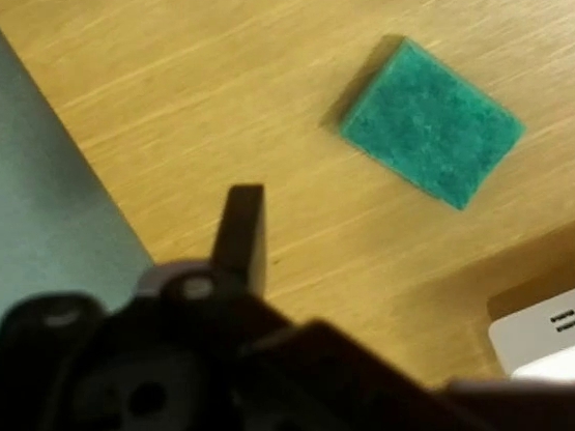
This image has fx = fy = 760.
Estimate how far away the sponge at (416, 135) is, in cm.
40.3
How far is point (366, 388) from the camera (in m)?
0.087
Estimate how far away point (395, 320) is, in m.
0.466
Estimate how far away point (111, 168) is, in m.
0.414
